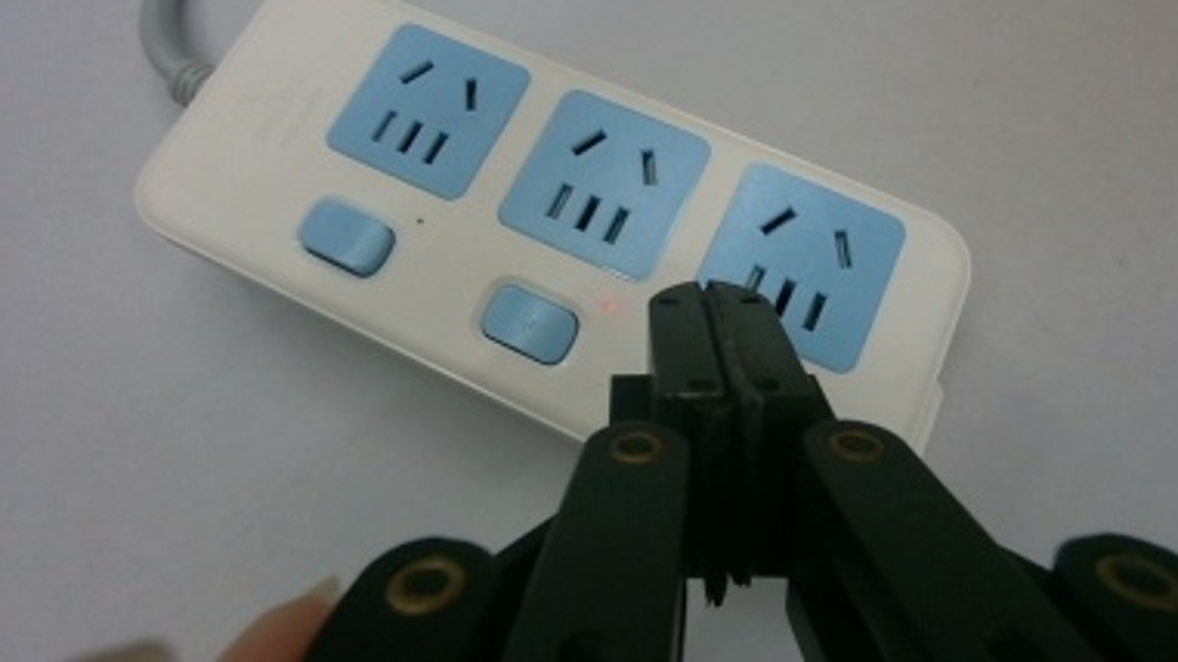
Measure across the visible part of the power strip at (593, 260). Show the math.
Physical size: about 16.7 cm
Edge pixels: (195, 101), (938, 398)
Apparent size = sqrt((938 - 195)^2 + (398 - 101)^2) = 800 px
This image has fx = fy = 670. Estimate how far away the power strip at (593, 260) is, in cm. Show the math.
Distance from the camera = focal length * physical size / apparent size = 670 * 16.7 / 800 = 14.0 cm
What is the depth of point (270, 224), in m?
0.137
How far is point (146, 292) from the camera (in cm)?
16.4
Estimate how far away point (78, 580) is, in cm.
14.5
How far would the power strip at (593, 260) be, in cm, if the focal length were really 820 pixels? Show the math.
Distance from the camera = focal length * physical size / apparent size = 820 * 16.7 / 800 = 17.1 cm
